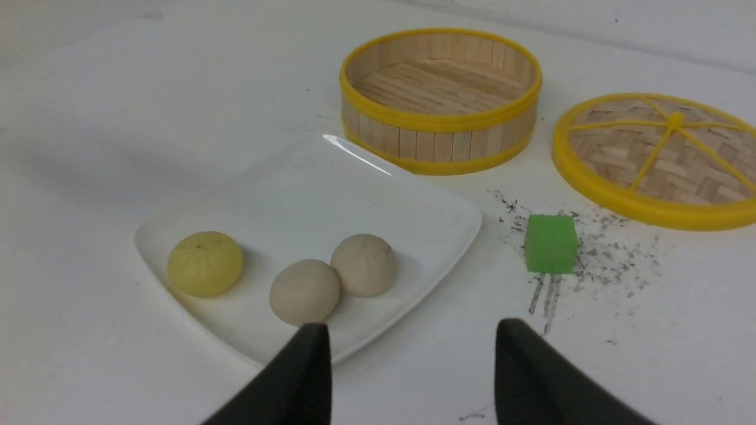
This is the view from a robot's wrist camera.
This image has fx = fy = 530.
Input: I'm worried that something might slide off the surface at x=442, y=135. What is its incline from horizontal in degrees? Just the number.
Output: 89
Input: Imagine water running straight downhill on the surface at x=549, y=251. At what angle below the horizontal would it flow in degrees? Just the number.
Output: 82
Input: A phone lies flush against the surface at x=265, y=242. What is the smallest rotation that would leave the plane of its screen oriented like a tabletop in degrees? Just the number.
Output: 1
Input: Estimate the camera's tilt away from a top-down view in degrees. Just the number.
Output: 50
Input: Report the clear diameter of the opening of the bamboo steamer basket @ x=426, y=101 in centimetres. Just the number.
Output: 21
